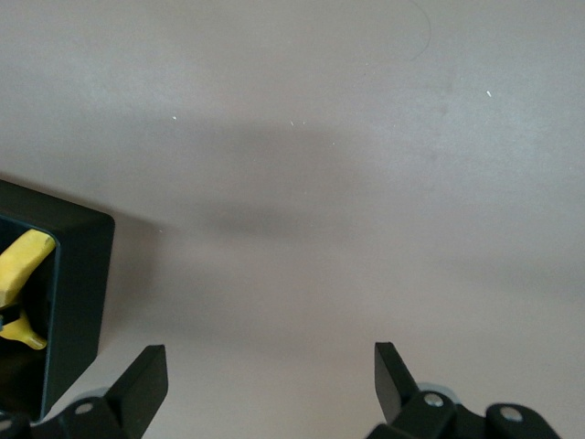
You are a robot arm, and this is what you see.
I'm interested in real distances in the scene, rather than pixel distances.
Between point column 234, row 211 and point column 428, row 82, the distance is 24.9 centimeters.
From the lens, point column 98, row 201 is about 44.0 centimeters away.
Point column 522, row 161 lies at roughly 35.6 centimeters from the camera.
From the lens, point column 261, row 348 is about 45.6 centimeters away.
